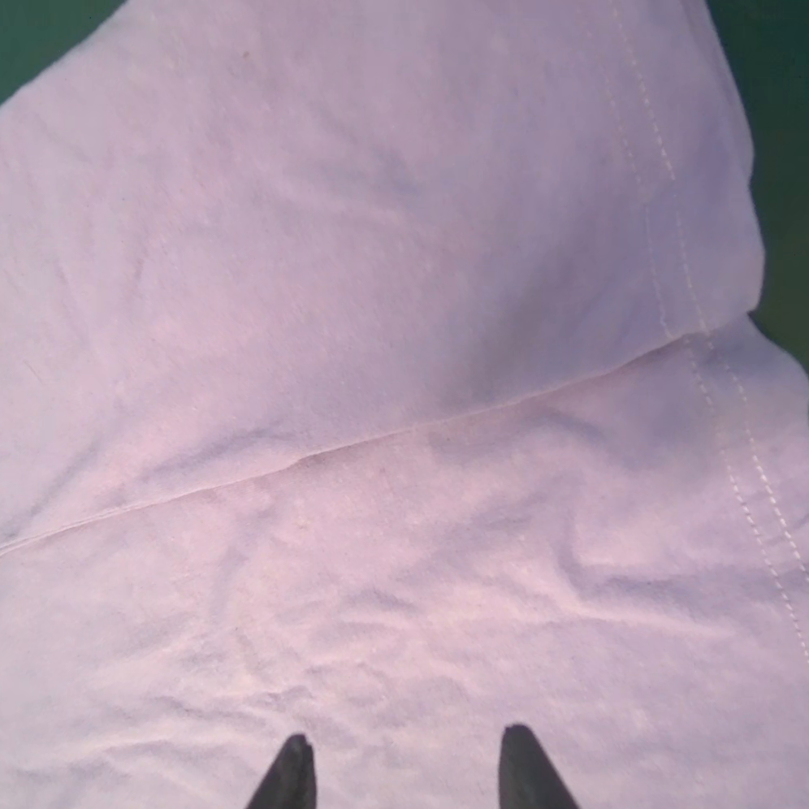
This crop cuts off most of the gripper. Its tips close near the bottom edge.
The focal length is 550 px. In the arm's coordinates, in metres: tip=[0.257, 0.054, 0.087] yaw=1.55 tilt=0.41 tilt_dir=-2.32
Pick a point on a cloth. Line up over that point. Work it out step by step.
Cloth: at (282, 408)
Where the gripper would land: (466, 580)
Error right in the image ≈ -0.058 m
Error up in the image ≈ 0.047 m
Image right, in the arm's axes = (cos(yaw), sin(yaw)) = (cos(1.55), sin(1.55)) = (0.021, 1.000)
Image up, in the arm's axes = (-sin(yaw), cos(yaw)) = (-1.000, 0.021)
Move = error right · image right + error up · image up = -0.058 · (0.021, 1.000) + 0.047 · (-1.000, 0.021) = (-0.048, -0.057) m
Target = tip + move = (0.257, 0.054) + (-0.048, -0.057) = (0.209, -0.003) m
Distance to move = √((-0.048)² + (-0.057)²) = 0.075 m
Lined up before the move (within 0.02 m)? 0.075 ≥ 0.02, so no
